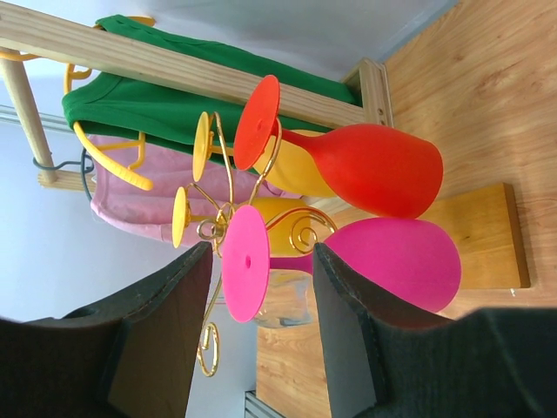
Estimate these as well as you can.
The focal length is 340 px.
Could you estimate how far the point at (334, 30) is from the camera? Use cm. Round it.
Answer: Roughly 60 cm
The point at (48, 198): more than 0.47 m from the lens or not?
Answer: Yes
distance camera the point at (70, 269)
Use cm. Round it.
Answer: Roughly 87 cm
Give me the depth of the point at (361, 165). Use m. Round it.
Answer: Roughly 0.27 m
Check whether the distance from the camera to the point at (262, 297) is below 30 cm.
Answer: Yes
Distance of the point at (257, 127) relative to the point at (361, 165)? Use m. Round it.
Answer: Roughly 0.09 m
